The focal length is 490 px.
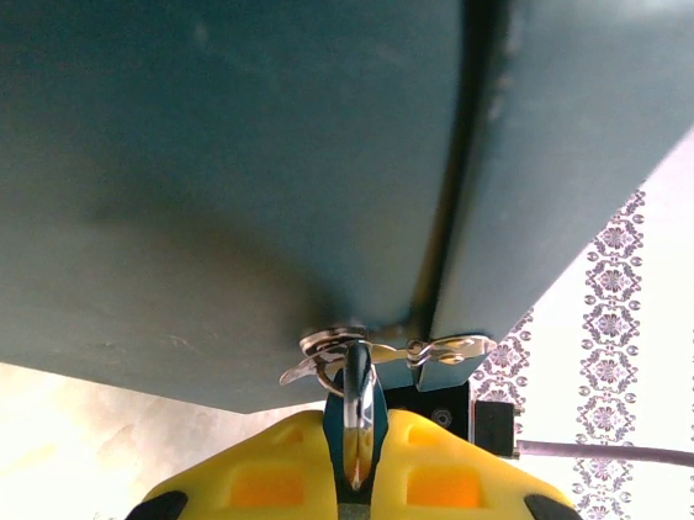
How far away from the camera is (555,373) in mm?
631

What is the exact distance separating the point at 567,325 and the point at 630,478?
200 mm

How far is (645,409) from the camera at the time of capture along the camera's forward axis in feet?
1.986

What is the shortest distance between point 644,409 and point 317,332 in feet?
2.190

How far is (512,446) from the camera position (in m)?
0.206

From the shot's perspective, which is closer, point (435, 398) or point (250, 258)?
point (250, 258)

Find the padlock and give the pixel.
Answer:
(375,423)

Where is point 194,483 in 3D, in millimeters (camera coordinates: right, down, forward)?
(-21, 31, 66)

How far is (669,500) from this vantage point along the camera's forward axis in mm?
581

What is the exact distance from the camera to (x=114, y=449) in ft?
0.523

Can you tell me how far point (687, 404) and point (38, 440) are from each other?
0.708 meters

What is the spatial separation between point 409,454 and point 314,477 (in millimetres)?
15

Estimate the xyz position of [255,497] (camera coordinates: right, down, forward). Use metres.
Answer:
(-0.014, 0.036, 0.073)

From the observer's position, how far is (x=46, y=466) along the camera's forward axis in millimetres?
130

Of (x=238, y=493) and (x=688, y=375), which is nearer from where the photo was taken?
(x=238, y=493)

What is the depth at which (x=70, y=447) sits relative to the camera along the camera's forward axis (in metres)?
0.139

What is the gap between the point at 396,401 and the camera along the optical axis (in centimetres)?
21.9

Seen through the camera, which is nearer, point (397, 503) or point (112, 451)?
point (397, 503)
